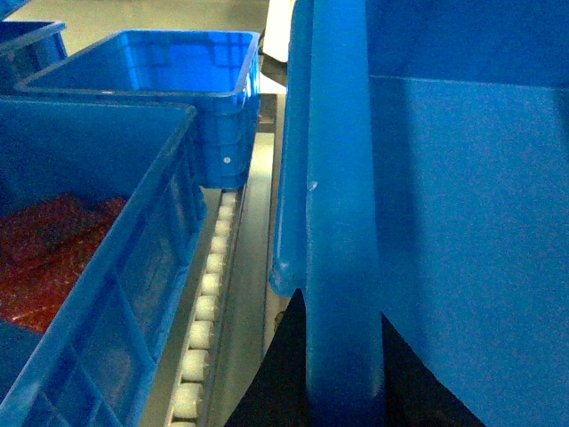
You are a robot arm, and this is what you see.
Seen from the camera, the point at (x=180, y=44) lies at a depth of 786 millimetres.
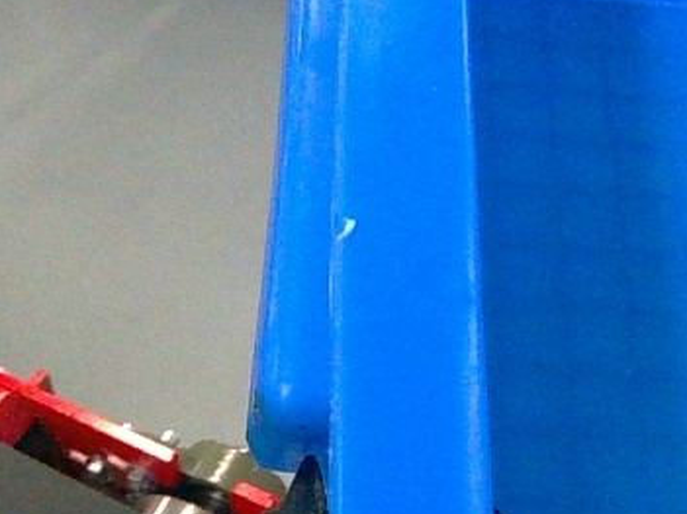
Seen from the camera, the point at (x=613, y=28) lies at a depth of 300 millimetres.
